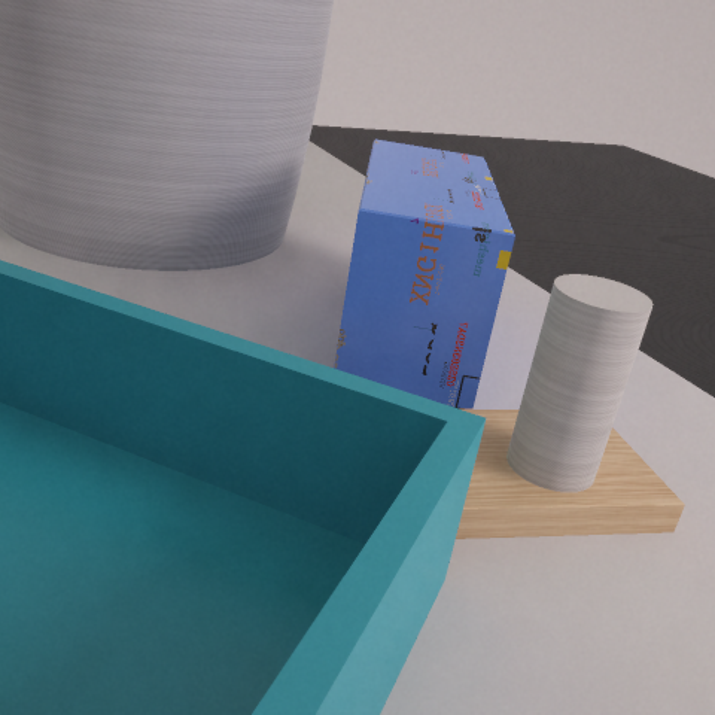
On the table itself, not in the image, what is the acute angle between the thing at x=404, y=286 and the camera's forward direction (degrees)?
1

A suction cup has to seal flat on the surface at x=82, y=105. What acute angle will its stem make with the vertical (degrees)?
86

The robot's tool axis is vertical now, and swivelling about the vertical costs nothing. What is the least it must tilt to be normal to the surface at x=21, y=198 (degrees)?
82

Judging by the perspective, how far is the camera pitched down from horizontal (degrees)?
26

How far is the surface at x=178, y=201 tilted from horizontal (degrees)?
83

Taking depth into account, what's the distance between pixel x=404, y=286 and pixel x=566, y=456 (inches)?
4

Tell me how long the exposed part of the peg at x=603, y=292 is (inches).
3

